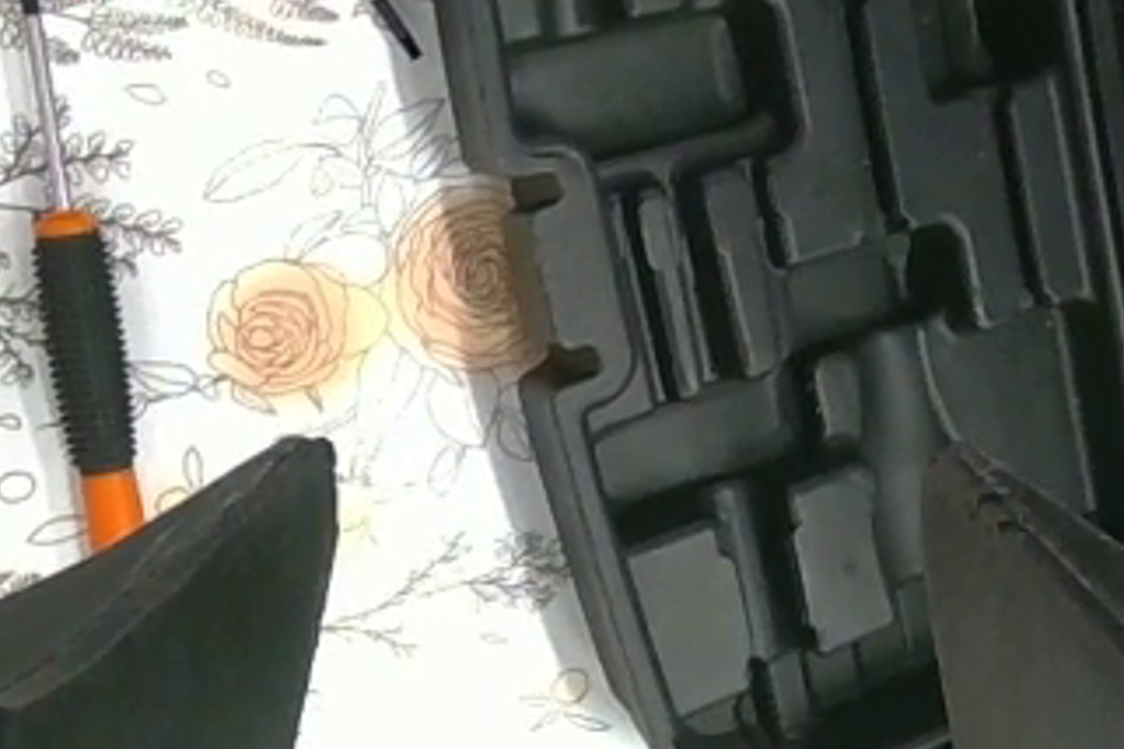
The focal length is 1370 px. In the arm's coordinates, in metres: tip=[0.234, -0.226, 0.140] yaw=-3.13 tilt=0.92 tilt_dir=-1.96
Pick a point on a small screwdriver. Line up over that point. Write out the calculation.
Small screwdriver: pixel (75, 355)
Going straight down, the gripper lands at: (335, 367)
Error right in the image ≈ -0.047 m
Error up in the image ≈ 0.005 m
Image right, in the arm's axes = (cos(yaw), sin(yaw)) = (cos(-3.13), sin(-3.13)) = (-1.000, -0.012)
Image up, in the arm's axes = (-sin(yaw), cos(yaw)) = (0.012, -1.000)
Move = error right * image right + error up * image up = -0.047 * (-1.000, -0.012) + 0.005 * (0.012, -1.000) = (0.047, -0.004) m
Target = tip + move = (0.234, -0.226) + (0.047, -0.004) = (0.281, -0.230) m
Length of the move = sqrt(0.047^2 + (-0.004)^2) = 0.047 m
Lined up already (within 0.02 m)? 0.047 >= 0.02, so no
